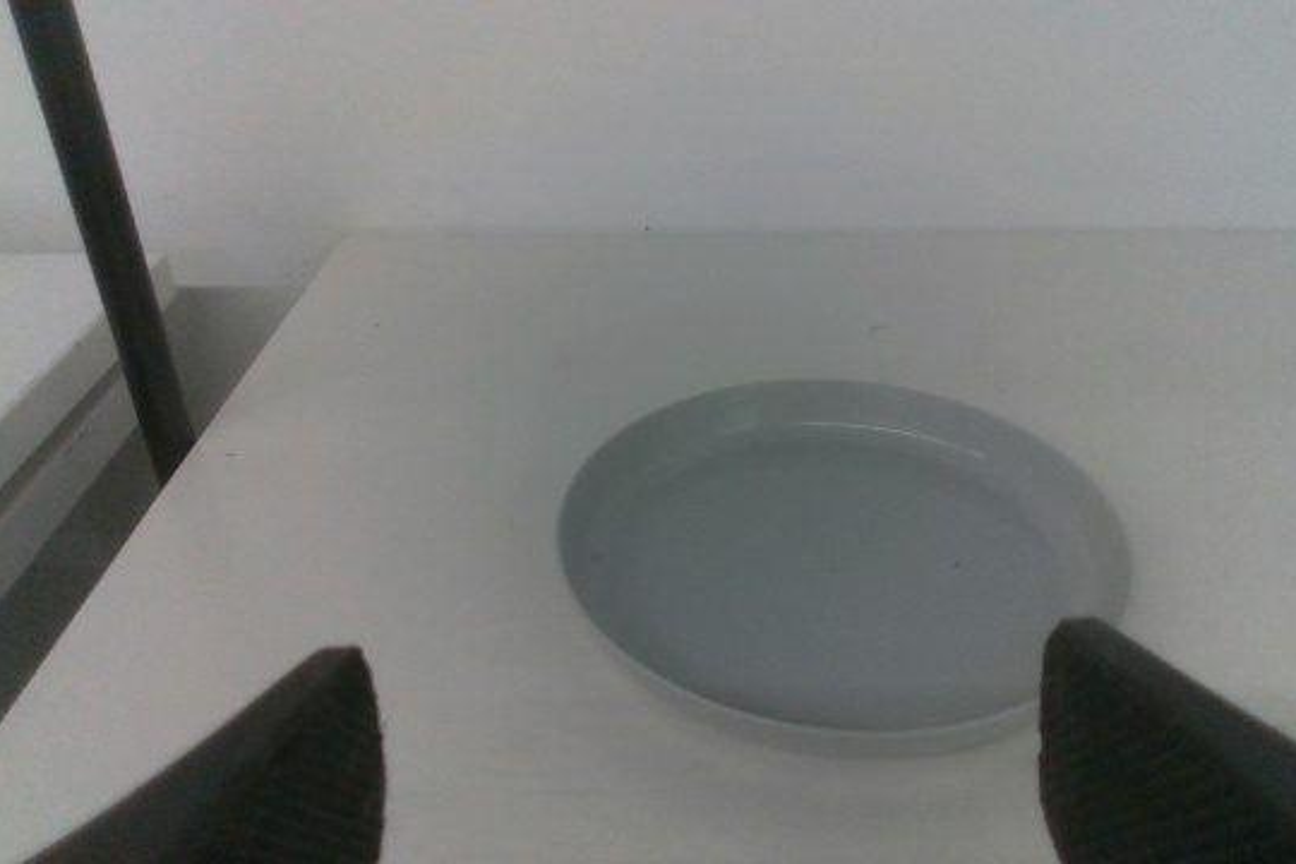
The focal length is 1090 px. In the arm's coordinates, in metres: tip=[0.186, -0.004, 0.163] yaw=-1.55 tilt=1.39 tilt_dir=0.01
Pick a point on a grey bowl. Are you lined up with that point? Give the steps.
Grey bowl: pixel (838, 543)
Spot straight below the gripper: below the picture
Gap right in the picture: about 0.057 m
Gap up in the picture: about 0.223 m
Picture right, in the arm's axes = (cos(yaw), sin(yaw)) = (cos(-1.55), sin(-1.55)) = (0.021, -1.000)
Picture up, in the arm's axes = (-sin(yaw), cos(yaw)) = (1.000, 0.021)
Move = gap right * picture right + gap up * picture up = 0.057 * (0.021, -1.000) + 0.223 * (1.000, 0.021) = (0.224, -0.052) m
Goal = tip + move = (0.186, -0.004) + (0.224, -0.052) = (0.410, -0.056) m
Distance to move = sqrt(0.224^2 + (-0.052)^2) = 0.230 m
Lined up (within 0.02 m)? 0.230 >= 0.02, so no
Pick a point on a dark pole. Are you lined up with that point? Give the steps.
Dark pole: pixel (135, 291)
Spot straight below the gripper: below the picture
Gap right in the picture: about -0.202 m
Gap up in the picture: about 0.288 m
Picture right, in the arm's axes = (cos(yaw), sin(yaw)) = (cos(-1.55), sin(-1.55)) = (0.021, -1.000)
Picture up, in the arm's axes = (-sin(yaw), cos(yaw)) = (1.000, 0.021)
Move = gap right * picture right + gap up * picture up = -0.202 * (0.021, -1.000) + 0.288 * (1.000, 0.021) = (0.284, 0.208) m
Goal = tip + move = (0.186, -0.004) + (0.284, 0.208) = (0.470, 0.204) m
Distance to move = sqrt(0.284^2 + 0.208^2) = 0.352 m
Lined up (within 0.02 m)? 0.352 >= 0.02, so no
